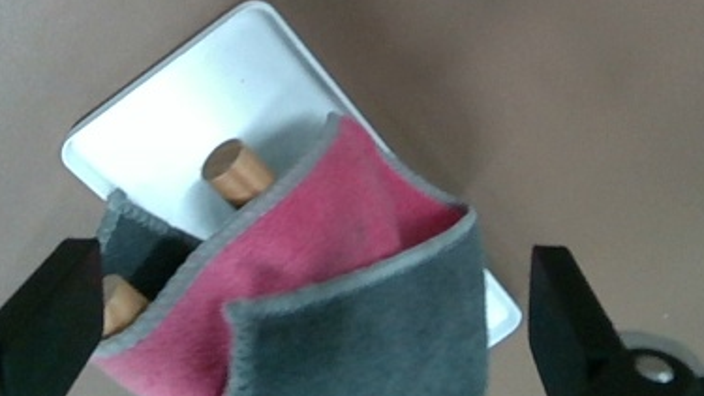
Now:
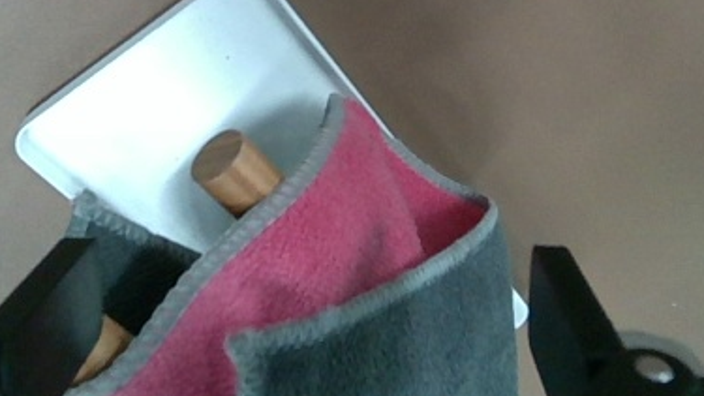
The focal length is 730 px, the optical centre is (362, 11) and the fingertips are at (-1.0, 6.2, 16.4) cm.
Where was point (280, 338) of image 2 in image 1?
[268, 306]
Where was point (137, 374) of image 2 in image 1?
[154, 330]
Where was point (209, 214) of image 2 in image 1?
[222, 213]
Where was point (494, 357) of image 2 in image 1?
[463, 340]
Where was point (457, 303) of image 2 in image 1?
[428, 290]
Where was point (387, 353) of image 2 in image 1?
[360, 326]
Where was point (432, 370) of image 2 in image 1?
[403, 345]
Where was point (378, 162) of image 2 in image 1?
[364, 169]
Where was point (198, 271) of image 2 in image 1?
[203, 251]
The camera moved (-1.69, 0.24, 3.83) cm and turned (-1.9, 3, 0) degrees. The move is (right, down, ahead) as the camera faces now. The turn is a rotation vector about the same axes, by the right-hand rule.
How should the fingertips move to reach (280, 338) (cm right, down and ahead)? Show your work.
Match in image 1: (268, 306)
Lens distortion: small
Without the rotation = (268, 306) rotated by (1.9, -3, 0) degrees = (230, 280)
Disparity in y = 280 - 338 = -58 px
Pixels from centre = 280 - 11 = 269 px
Depth = (focal length × move down - pixels from centre × move ahead) / disparity = (730 × 0.24 - 269 × 3.83) / (-58) = (175.2 - 1030.27) / (-58) = -855.07 / (-58) = 14.7 cm
Right of the camera = (x - centre x) × depth / focal length = (280 - 362) × 14.7 / 730 = -1.7 cm
Down from the camera = (y - centre y) × depth / focal length = (338 - 11) × 14.7 / 730 = 6.6 cm
From the fingertips = (right, down, depth) - fingertips = (-1.7, 6.6, 14.7) - (-1.0, 6.2, 16.4) = (-0.7, 0.4, -1.7) cm
Between the fingers? yes
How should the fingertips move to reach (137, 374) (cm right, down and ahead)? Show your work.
Match in image 1: (154, 330)
Lens distortion: small
Without the rotation = (154, 330) rotated by (1.9, -3, 0) degrees = (115, 307)
Disparity in y = 307 - 374 = -67 px
Pixels from centre = 307 - 11 = 296 px
Depth = (focal length × move down - pixels from centre × move ahead) / disparity = (730 × 0.24 - 296 × 3.83) / (-67) = (175.2 - 1133.68) / (-67) = -958.48 / (-67) = 14.3 cm
Right of the camera = (x - centre x) × depth / focal length = (137 - 362) × 14.3 / 730 = -4.4 cm
Down from the camera = (y - centre y) × depth / focal length = (374 - 11) × 14.3 / 730 = 7.1 cm
From the fingertips = (right, down, depth) - fingertips = (-4.4, 7.1, 14.3) - (-1.0, 6.2, 16.4) = (-3.4, 0.9, -2.1) cm
Between the fingers? maybe
